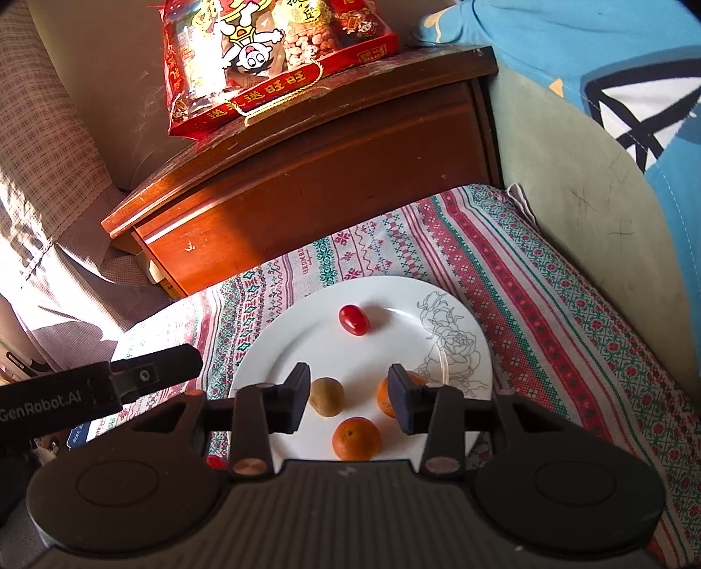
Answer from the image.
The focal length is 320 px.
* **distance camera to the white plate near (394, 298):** 27.1 cm
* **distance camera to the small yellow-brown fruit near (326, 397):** 21.0 cm
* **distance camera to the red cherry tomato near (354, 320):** 25.9 cm
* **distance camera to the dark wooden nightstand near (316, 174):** 32.9 cm
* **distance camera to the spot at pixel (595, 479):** 4.2 cm
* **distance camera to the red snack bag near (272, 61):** 38.9 cm
